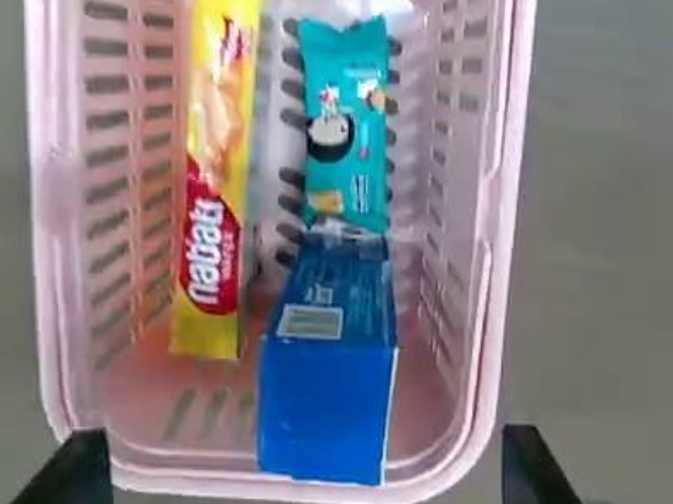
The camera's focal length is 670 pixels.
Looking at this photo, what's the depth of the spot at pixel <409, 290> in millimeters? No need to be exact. 429
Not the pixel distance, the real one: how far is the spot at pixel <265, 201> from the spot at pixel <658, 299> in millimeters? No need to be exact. 263
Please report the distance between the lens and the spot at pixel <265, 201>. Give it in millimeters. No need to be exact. 426
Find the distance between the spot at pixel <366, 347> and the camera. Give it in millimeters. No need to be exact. 263
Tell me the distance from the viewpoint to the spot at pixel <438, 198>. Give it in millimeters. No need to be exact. 370
